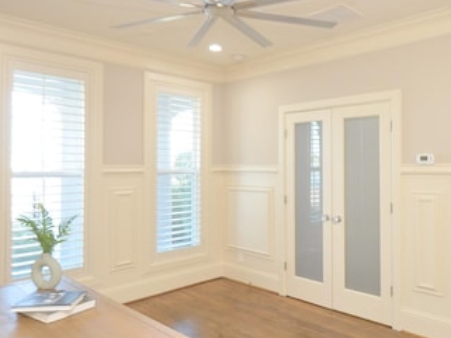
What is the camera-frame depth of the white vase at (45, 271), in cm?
245.9
